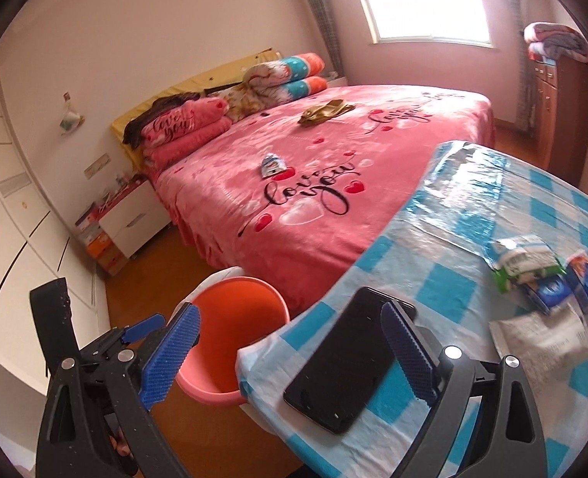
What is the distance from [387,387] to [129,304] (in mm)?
1592

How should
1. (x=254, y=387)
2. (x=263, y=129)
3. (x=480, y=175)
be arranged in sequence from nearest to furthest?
(x=254, y=387)
(x=480, y=175)
(x=263, y=129)

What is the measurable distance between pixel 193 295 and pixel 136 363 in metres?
0.43

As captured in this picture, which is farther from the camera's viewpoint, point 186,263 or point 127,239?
point 127,239

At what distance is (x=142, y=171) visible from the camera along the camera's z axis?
1.55 m

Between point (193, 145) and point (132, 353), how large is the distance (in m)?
1.65

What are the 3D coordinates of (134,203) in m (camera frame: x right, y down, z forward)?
(-1.160, -0.257, 1.434)

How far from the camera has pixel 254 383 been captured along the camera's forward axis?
191 millimetres

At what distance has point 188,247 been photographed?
145.6 centimetres

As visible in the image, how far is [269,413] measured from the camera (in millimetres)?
168

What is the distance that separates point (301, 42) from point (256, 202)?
9.297ft

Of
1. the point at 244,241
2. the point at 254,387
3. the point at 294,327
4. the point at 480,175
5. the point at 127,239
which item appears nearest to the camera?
the point at 254,387

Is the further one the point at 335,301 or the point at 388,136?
the point at 388,136

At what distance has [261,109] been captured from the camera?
1766 millimetres

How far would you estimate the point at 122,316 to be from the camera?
45.78 inches

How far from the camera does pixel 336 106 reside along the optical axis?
1092mm

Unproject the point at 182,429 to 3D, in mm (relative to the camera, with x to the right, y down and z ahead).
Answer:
(-436, 743, 627)

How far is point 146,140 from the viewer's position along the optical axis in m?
1.25

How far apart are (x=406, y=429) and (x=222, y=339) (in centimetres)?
40.7

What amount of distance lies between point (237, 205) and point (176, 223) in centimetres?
71.8

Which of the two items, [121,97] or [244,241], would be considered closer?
[244,241]

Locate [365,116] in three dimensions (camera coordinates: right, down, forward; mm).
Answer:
(323, -553, 944)

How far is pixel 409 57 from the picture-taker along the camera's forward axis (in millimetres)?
1813
